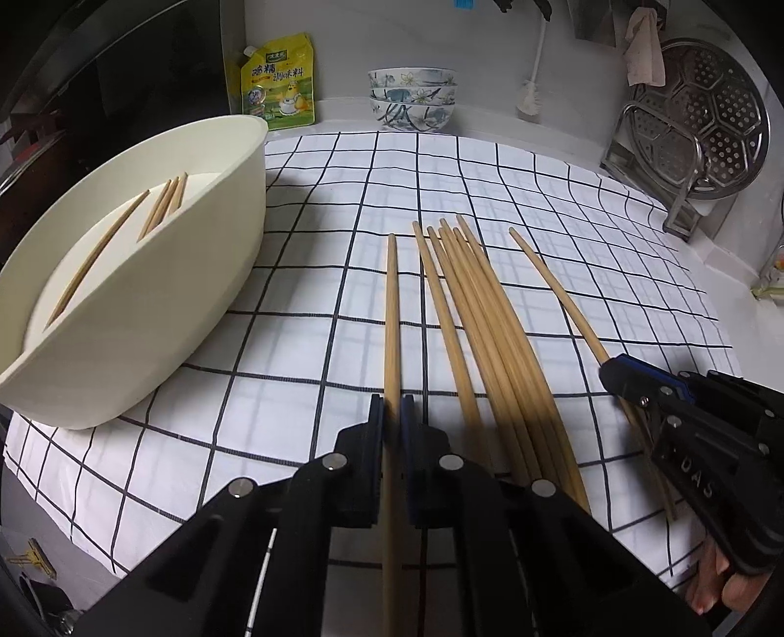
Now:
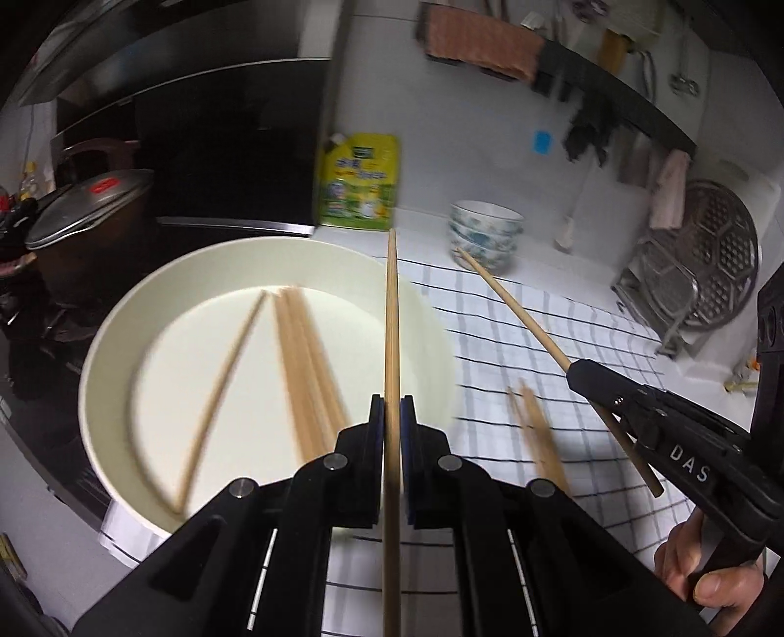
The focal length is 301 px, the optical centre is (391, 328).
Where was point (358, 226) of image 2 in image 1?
[281, 126]
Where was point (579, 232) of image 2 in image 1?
[545, 99]
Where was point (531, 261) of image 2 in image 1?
[492, 134]
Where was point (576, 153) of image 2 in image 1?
[509, 1]
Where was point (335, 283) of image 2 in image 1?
[210, 159]
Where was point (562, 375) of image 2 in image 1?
[520, 224]
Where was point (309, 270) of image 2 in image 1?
[188, 155]
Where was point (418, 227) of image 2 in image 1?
[349, 114]
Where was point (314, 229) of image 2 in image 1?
hidden
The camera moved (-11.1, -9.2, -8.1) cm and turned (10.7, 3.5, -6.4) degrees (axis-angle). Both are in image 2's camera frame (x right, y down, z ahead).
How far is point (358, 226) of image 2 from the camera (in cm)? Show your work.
Same point in image 1: (281, 126)
Lens distortion: too large to triangulate
Depth ≈ 51.1 cm
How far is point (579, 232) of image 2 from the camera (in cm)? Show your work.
Same point in image 1: (545, 99)
Lens distortion: too large to triangulate
Depth ≈ 51.4 cm
